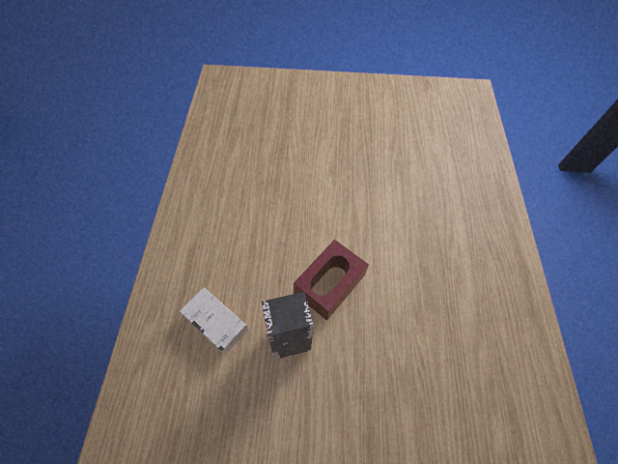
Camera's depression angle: 60°
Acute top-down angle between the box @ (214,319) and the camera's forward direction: 52°
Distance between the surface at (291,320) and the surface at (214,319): 165 mm
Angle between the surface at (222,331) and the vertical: 90°
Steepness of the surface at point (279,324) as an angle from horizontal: 0°
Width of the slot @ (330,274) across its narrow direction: 36 mm
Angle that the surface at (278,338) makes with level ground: 89°
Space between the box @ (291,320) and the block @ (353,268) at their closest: 26 mm
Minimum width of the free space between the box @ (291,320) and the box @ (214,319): 33 mm
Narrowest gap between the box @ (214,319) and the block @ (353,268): 95 mm
